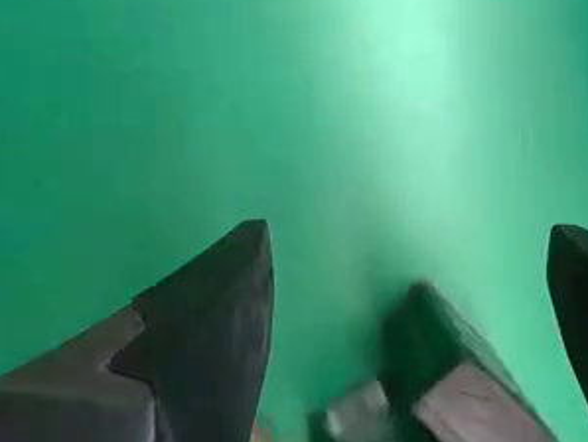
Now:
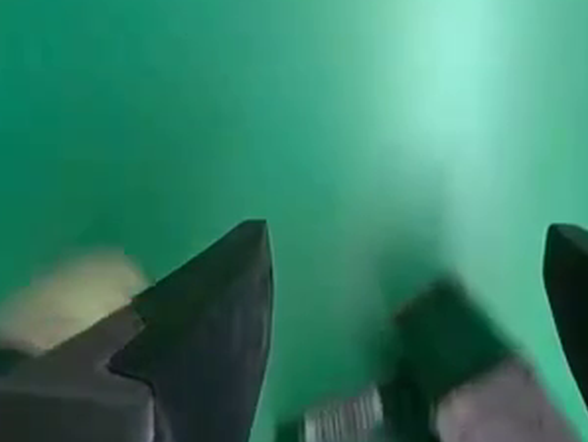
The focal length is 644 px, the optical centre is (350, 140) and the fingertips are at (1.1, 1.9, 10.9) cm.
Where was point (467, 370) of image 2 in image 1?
[449, 361]
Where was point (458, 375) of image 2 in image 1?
[442, 366]
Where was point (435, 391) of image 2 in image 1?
[423, 382]
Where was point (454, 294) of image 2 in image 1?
[429, 290]
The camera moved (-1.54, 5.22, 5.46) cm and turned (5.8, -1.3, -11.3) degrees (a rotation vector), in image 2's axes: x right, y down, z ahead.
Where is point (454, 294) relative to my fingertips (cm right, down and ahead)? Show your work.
Same point in image 1: (429, 290)
Lens distortion: small
Without the rotation = (429, 290) rotated by (-5.8, 1.3, 11.3) degrees = (408, 375)
Disparity in y = 375 − 294 = 81 px
Pixels from centre = 375 − 140 = 235 px
Depth = (focal length × move down − pixels from centre × move ahead) ÷ disparity = (644 × 5.22 − 235 × 5.46) ÷ 81 = (3361.68 − 1283.1) ÷ 81 = 2078.58 ÷ 81 = 25.7 cm
Right of the camera = (x − centre x) × depth ÷ focal length = (454 − 350) × 25.7 ÷ 644 = 4.2 cm
Down from the camera = (y − centre y) × depth ÷ focal length = (294 − 140) × 25.7 ÷ 644 = 6.1 cm
Offset = (right, down, depth) − fingertips = (4.2, 6.1, 25.7) − (1.1, 1.9, 10.9) = (3.1, 4.2, 14.8) cm
Would closing now pinch that exact spot? no
